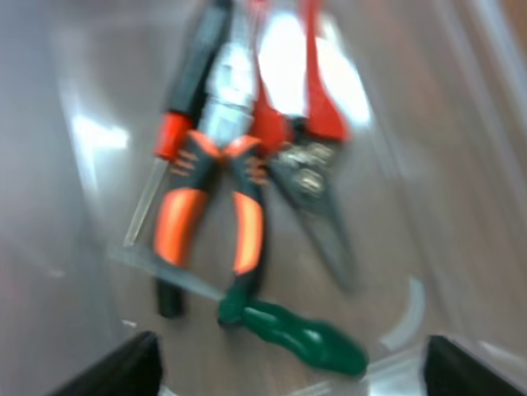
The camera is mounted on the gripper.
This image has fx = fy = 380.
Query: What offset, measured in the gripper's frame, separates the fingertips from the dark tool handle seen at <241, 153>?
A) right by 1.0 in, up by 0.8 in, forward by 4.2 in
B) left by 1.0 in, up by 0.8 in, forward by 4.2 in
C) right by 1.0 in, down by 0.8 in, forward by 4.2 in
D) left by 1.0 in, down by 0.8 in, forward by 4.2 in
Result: B
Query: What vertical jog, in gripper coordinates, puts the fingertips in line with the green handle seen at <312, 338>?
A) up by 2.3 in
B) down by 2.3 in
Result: B
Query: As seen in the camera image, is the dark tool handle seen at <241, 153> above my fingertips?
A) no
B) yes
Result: B
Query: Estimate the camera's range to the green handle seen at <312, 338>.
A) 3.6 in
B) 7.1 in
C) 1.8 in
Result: B
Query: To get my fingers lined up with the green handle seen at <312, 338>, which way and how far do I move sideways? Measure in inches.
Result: right by 0.4 in
